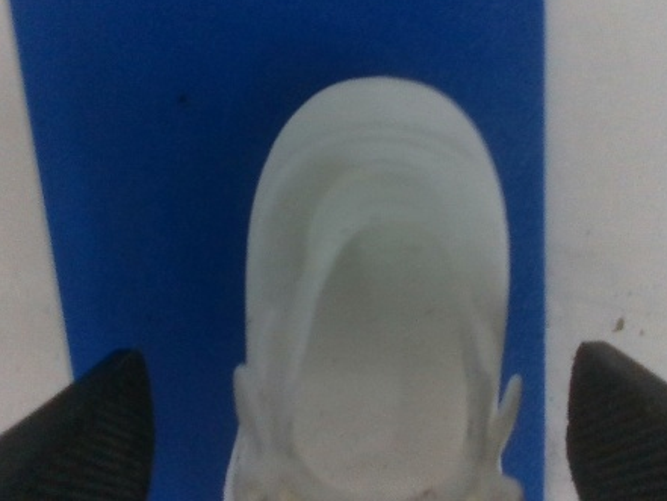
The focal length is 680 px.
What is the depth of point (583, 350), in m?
0.115
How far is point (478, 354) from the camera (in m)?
0.131
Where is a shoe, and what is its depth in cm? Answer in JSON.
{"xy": [372, 304], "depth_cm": 12.7}
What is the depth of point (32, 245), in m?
0.130
